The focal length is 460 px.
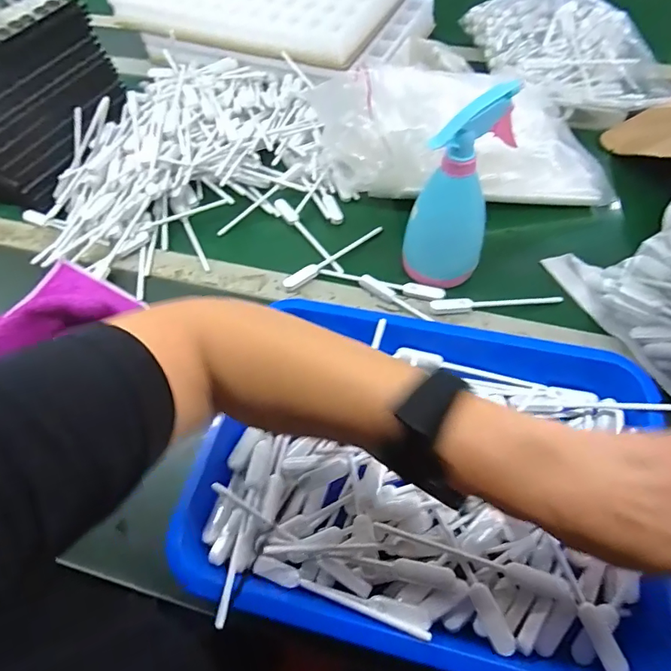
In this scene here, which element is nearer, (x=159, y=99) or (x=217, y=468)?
(x=217, y=468)

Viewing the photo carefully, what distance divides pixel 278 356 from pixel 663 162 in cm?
54.9

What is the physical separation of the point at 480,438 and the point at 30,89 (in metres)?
0.614

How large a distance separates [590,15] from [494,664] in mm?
743

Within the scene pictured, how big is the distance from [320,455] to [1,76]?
20.81 inches

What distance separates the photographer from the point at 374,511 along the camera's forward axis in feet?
1.211

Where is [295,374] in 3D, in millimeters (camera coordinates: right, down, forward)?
(-23, 22, 268)

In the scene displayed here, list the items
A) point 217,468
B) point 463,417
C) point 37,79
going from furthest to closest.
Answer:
point 37,79 > point 217,468 > point 463,417

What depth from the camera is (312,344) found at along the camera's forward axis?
274 millimetres

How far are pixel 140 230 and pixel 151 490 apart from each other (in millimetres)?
314

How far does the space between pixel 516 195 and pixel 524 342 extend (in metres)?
0.216

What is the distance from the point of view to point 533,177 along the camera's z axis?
0.545 meters

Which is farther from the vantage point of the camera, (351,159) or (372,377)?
(351,159)

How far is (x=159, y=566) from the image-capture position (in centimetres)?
39.0

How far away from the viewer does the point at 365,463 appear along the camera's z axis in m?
0.401

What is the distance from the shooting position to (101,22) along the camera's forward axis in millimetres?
841

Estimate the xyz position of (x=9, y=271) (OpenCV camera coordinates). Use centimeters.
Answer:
(-38.4, -7.5, 54.6)

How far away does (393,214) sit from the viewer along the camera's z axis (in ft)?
1.898

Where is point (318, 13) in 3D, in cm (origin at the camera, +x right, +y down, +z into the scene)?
(-2.4, -46.1, 66.5)

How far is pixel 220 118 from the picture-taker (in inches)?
24.66

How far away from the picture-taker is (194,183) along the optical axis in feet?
2.042

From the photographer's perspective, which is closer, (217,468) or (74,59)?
(217,468)

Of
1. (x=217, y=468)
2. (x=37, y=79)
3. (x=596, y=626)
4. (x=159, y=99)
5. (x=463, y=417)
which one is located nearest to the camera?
(x=463, y=417)
